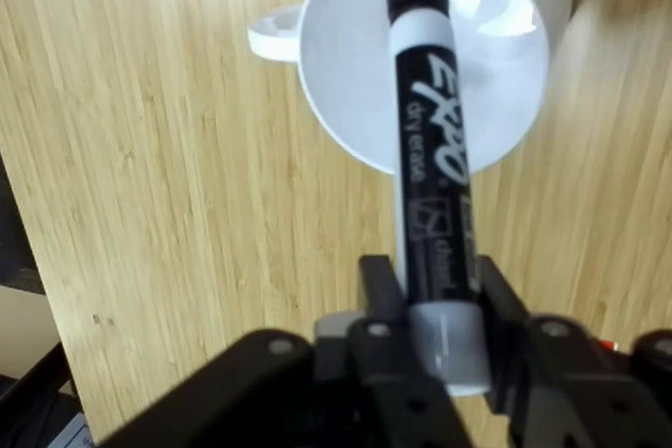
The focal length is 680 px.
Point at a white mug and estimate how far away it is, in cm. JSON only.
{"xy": [321, 35], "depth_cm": 20.1}
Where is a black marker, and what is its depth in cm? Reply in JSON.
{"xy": [438, 254], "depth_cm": 15.1}
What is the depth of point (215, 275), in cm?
39.6
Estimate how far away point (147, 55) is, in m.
0.33
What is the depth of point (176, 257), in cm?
40.2
